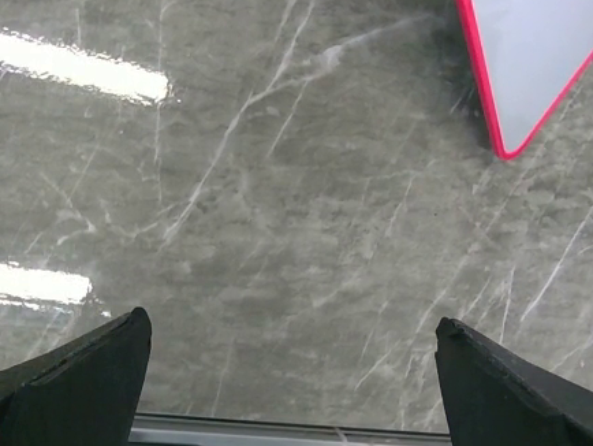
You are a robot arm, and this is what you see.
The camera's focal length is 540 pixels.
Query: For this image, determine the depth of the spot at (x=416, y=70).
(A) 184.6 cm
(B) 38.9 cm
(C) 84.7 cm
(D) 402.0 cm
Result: (B) 38.9 cm
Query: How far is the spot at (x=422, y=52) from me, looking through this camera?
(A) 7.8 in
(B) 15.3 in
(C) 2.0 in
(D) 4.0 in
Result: (B) 15.3 in
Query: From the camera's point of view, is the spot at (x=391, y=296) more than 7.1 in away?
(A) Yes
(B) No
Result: (A) Yes
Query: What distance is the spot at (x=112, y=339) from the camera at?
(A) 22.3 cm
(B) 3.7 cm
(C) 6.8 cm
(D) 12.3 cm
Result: (D) 12.3 cm
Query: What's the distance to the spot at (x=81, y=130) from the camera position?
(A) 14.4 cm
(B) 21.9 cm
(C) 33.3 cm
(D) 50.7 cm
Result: (C) 33.3 cm
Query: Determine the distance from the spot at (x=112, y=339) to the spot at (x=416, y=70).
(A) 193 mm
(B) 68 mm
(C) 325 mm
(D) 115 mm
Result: (C) 325 mm
